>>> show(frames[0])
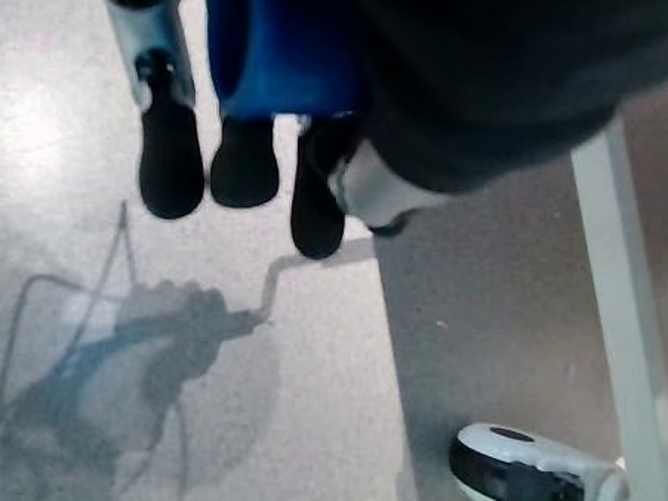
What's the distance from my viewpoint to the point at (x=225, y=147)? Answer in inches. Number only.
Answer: 4.7
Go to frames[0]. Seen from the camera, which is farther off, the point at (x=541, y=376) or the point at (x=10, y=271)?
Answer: point at (x=541, y=376)
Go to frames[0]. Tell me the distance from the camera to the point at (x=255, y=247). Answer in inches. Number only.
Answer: 16.0
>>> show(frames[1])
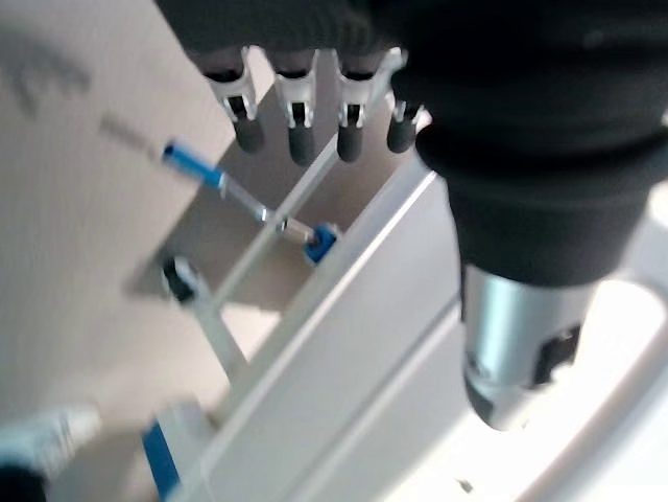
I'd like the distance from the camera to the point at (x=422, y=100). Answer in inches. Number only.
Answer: 2.7
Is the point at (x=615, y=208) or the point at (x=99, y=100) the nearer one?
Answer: point at (x=615, y=208)
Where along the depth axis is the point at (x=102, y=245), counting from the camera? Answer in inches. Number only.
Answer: 26.7
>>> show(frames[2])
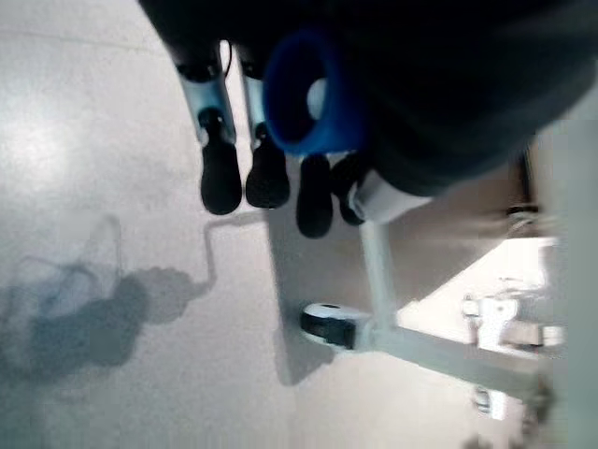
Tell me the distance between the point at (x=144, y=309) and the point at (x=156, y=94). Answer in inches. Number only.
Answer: 12.5
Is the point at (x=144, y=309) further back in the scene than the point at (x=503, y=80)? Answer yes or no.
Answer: yes
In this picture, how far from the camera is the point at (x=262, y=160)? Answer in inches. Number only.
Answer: 5.2
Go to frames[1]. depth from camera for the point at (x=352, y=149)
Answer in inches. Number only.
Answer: 8.4
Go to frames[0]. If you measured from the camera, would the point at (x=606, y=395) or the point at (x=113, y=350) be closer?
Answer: point at (x=113, y=350)
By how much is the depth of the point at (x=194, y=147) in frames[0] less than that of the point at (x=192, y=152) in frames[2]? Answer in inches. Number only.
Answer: 13.8
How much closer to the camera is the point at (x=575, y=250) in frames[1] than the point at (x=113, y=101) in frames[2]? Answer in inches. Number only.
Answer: 13.2
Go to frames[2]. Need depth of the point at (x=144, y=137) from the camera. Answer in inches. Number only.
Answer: 16.8
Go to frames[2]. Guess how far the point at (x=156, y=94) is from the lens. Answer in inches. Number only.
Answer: 17.5
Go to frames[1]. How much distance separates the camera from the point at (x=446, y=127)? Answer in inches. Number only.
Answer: 2.8
